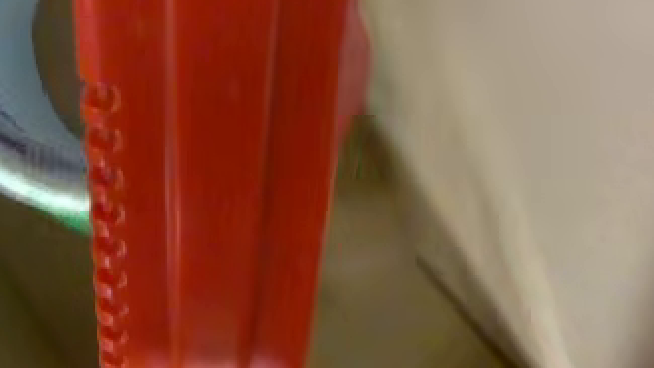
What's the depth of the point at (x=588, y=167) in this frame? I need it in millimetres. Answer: 259 mm
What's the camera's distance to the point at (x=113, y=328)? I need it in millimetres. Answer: 69 mm
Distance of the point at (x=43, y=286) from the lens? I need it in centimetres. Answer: 22.4 cm
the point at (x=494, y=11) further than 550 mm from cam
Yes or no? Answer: No
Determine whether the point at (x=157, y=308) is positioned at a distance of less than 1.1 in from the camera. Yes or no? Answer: No
